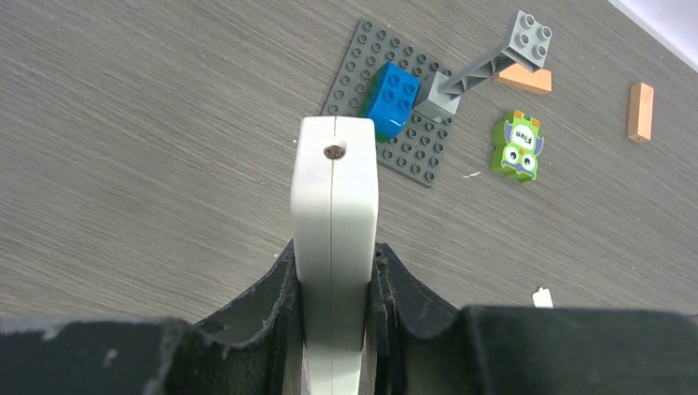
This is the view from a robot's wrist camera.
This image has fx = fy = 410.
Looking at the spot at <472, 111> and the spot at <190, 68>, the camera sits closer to the spot at <190, 68>.
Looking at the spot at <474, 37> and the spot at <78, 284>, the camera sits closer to the spot at <78, 284>.
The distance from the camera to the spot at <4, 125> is 28.8 cm.
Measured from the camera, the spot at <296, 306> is 10.3 cm away.
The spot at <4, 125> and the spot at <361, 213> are 32.3 cm apart.
